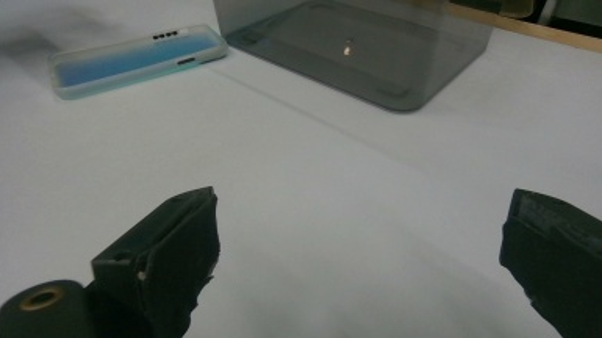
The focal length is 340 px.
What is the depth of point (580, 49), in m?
0.329
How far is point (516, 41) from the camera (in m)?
0.342
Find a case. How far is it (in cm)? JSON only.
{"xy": [138, 58], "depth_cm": 31.9}
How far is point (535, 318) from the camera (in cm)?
14.9
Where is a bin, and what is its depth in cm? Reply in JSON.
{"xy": [349, 49], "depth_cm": 24.4}
